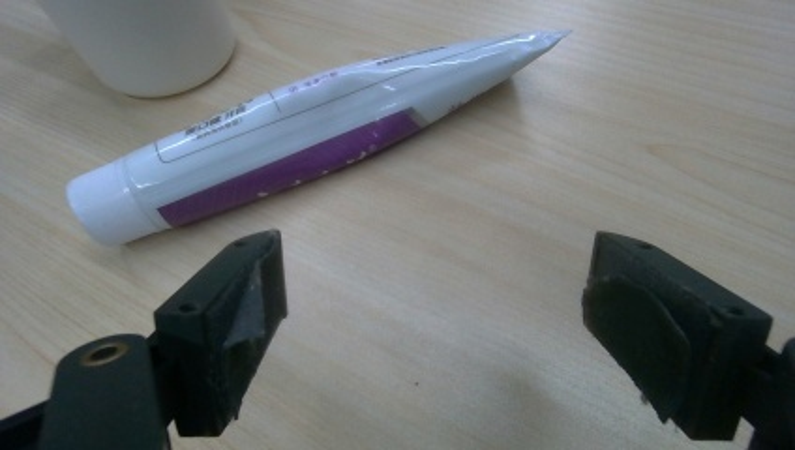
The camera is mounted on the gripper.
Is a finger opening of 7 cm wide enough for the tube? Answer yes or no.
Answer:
yes
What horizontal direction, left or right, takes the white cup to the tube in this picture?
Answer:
right
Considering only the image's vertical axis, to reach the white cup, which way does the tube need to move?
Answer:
up
